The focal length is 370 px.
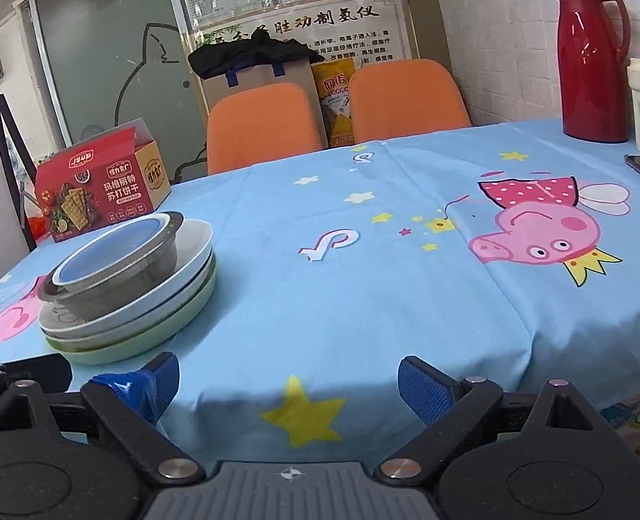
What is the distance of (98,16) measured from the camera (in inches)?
51.01

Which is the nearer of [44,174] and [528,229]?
[528,229]

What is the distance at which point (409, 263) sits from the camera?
0.990 ft

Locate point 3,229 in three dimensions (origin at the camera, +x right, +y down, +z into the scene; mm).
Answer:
(-758, -76, 679)

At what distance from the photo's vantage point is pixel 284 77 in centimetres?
129.7

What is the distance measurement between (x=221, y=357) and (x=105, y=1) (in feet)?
6.17

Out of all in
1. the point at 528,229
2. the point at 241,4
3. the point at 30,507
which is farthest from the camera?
the point at 241,4

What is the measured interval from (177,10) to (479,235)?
162.3 cm

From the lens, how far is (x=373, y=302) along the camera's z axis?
265 millimetres

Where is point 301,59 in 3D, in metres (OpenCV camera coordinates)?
(-0.060, -0.746, 1.276)

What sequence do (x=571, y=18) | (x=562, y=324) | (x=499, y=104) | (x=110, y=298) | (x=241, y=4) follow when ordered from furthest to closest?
(x=241, y=4), (x=499, y=104), (x=571, y=18), (x=110, y=298), (x=562, y=324)

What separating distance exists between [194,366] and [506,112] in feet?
3.89

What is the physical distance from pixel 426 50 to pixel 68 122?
1747 millimetres

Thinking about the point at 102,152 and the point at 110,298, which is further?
the point at 102,152

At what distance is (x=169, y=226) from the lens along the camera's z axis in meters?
0.28

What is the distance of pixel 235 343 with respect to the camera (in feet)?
0.83

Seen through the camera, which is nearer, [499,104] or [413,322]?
[413,322]

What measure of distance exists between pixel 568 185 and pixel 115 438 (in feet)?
1.53

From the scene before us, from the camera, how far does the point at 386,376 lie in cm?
20.2

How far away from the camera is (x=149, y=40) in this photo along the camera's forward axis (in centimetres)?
138.1

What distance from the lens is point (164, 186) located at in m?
0.67

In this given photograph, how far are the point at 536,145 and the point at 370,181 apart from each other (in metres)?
0.29

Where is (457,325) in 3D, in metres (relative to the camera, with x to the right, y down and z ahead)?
(0.086, 0.041, 0.225)
